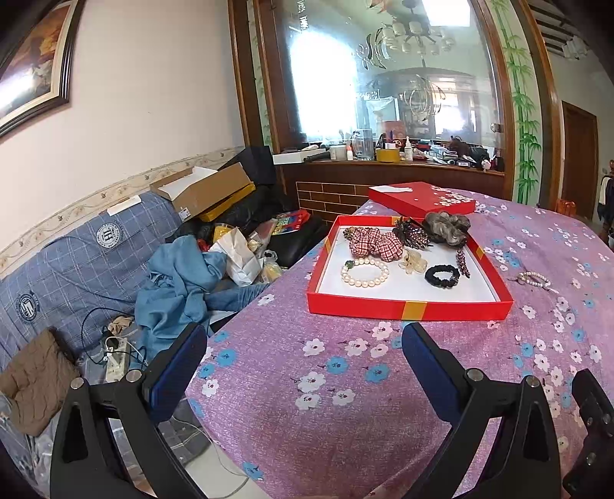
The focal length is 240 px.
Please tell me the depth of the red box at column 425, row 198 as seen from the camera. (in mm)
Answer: 552 millimeters
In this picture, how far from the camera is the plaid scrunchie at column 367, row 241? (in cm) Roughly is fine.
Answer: 36 centimeters
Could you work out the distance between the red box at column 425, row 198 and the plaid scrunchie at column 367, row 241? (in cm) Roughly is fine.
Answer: 32 centimeters
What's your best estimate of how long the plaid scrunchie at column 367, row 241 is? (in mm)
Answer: 84 millimeters
